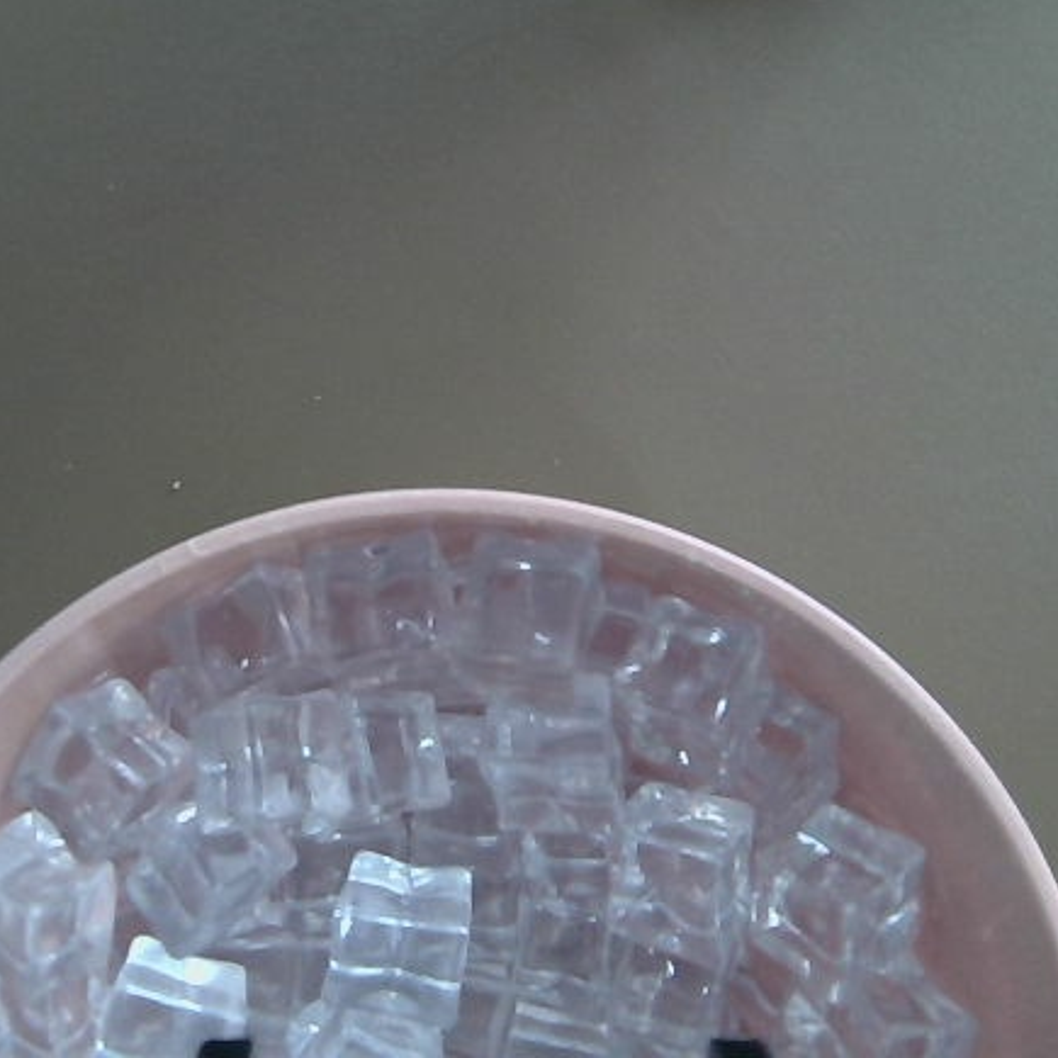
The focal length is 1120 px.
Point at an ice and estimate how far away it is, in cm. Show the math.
Location: (100, 764)
Opposite edges: (52, 817), (153, 712)
Size in pixels = √((153 − 52)² + (817 − 712)²) = 146 px
Actual size ≈ 2.6 cm
Depth = focal length × actual size / size in pixels = 1120 × 2.6 / 146 = 19.9 cm
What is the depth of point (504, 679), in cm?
19.7
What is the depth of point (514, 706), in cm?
19.9
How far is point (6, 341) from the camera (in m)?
0.271
